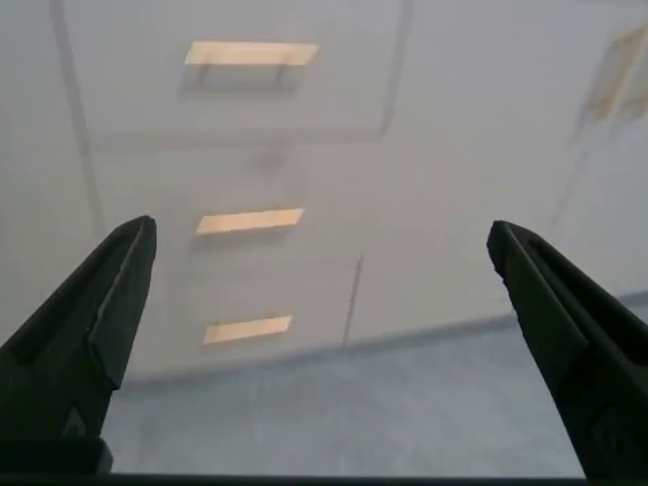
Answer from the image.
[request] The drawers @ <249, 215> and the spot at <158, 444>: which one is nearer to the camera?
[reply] the drawers @ <249, 215>
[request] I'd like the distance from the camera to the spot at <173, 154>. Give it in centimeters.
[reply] 53.6 cm
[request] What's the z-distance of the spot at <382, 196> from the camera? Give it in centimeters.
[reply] 69.1 cm
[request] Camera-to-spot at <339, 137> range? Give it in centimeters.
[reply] 60.9 cm
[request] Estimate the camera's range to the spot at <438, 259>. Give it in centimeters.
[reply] 81.8 cm
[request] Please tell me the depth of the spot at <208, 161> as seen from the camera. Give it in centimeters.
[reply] 55.6 cm
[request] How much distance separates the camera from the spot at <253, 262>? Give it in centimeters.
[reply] 66.5 cm
